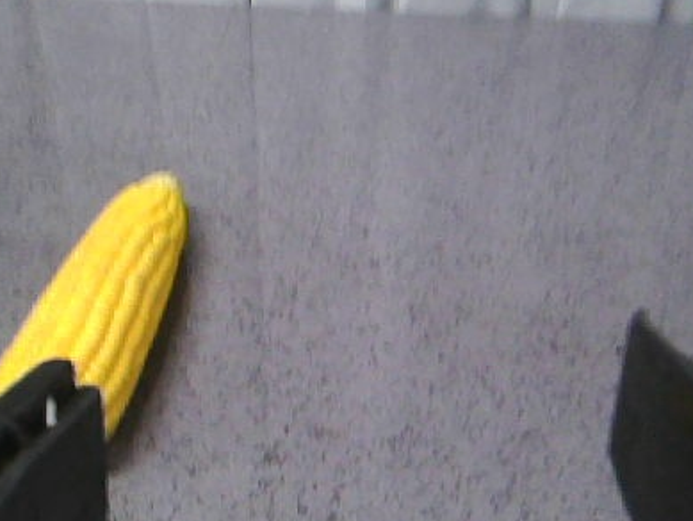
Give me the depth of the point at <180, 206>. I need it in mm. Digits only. 444
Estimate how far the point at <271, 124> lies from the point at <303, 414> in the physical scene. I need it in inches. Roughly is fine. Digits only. 10
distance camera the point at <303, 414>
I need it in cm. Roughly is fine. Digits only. 38
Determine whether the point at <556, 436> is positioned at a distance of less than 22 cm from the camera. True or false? False
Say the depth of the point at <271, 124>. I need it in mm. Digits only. 578
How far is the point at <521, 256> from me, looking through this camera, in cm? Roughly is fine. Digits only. 47
